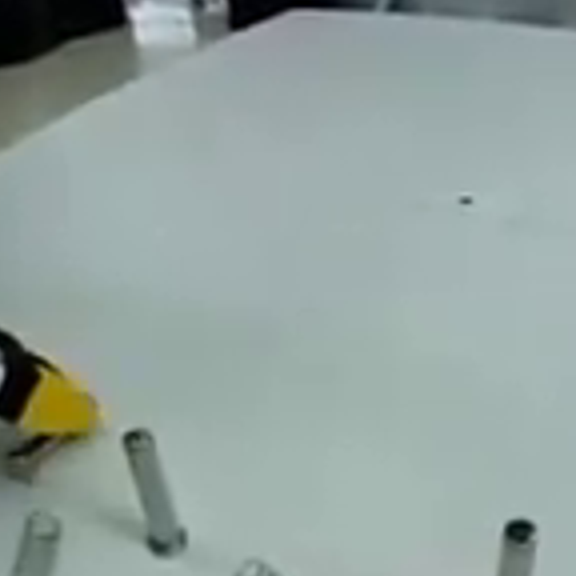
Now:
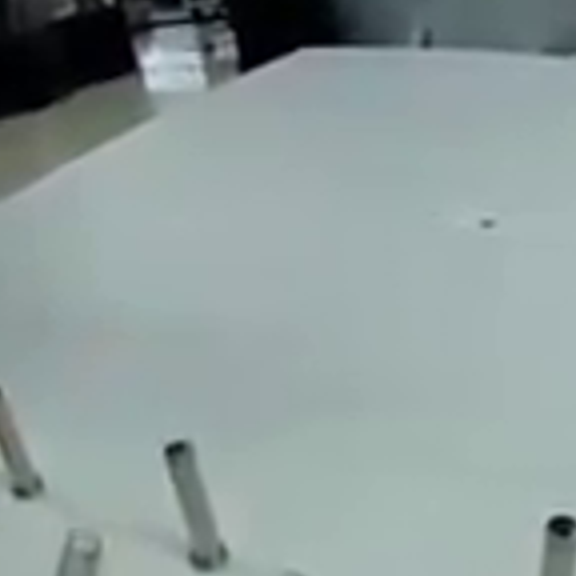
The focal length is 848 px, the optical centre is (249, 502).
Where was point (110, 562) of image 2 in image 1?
[68, 544]
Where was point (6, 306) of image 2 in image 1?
out of view
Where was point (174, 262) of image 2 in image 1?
[148, 232]
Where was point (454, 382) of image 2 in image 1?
[423, 366]
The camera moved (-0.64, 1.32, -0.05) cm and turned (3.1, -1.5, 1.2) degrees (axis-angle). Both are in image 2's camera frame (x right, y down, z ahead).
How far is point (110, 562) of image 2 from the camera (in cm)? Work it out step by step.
Match in image 1: (68, 544)
Lens distortion: small
With the camera's turn undone = (68, 544) rotated by (-3.1, 1.5, -1.2) degrees = (92, 593)
Disparity in y = 593 - 562 = 31 px
Pixels from centre = 593 - 502 = 91 px
Depth = (focal length * move down - pixels from centre * move ahead) / disparity = (848 * 1.32 - 91 * (-0.05)) / 31 = (1119.36 - (-4.55)) / 31 = 1123.91 / 31 = 36.3 cm
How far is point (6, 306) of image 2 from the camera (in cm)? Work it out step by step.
Match in image 1: out of view, so can't triangulate
Estimated depth ~ 59.1 cm
